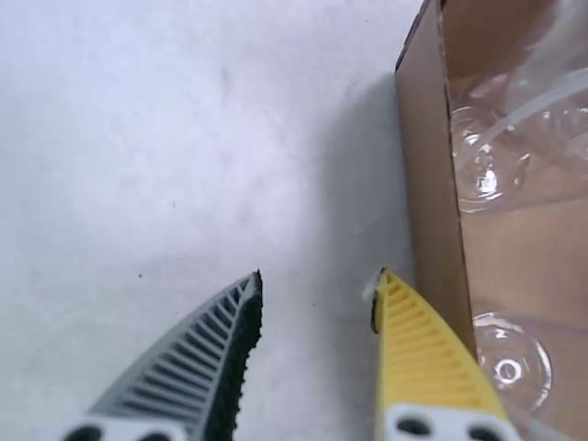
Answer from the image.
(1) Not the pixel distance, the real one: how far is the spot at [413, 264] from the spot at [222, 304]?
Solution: approx. 0.078 m
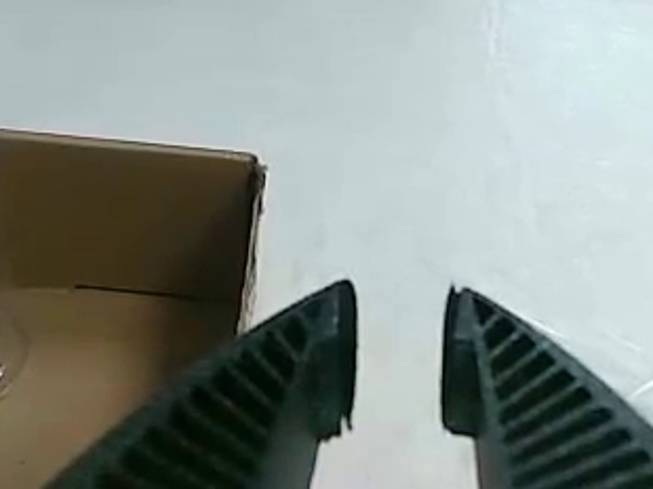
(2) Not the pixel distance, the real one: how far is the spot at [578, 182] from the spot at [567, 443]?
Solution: approx. 0.279 m
